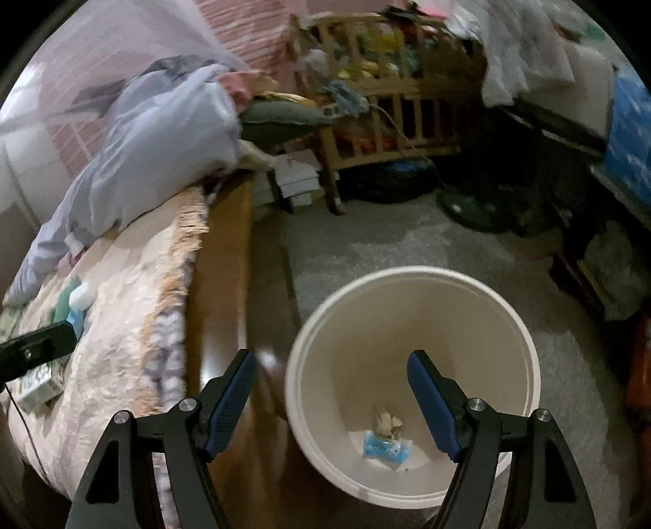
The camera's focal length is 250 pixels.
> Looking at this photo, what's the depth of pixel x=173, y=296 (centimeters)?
Close to 19.1 cm.
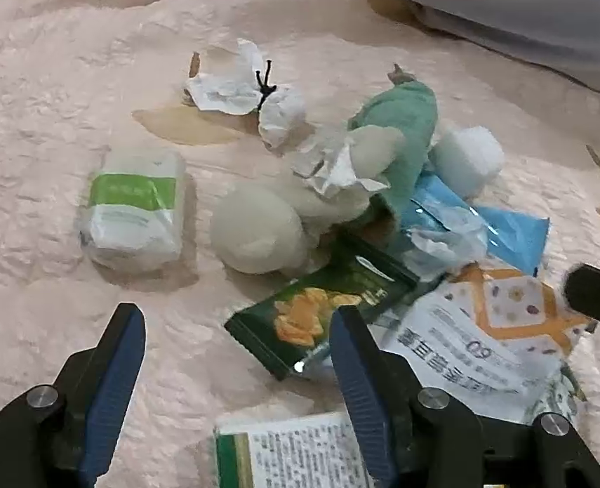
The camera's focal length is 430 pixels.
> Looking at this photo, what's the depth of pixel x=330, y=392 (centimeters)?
Close to 20.9 cm.
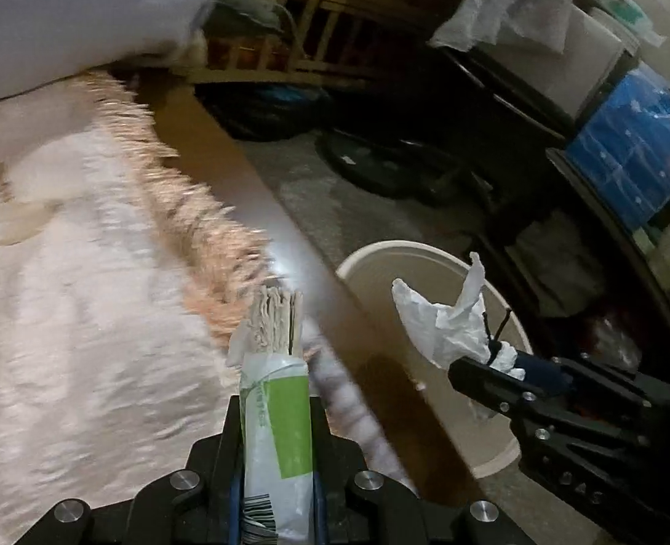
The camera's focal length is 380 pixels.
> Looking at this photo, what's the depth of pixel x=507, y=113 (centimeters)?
Close to 92.5 cm.
